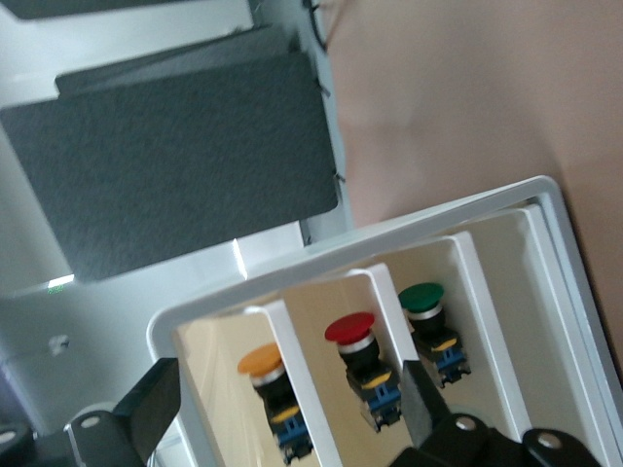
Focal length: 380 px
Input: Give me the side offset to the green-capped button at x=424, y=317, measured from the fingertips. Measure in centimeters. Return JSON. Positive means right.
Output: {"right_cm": 9.6}
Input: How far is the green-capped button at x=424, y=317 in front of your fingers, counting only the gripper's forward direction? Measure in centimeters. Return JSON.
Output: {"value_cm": 13.0}
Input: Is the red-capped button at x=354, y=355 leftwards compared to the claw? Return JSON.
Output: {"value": false}
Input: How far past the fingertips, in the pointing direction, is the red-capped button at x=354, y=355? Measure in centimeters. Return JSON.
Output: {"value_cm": 10.0}
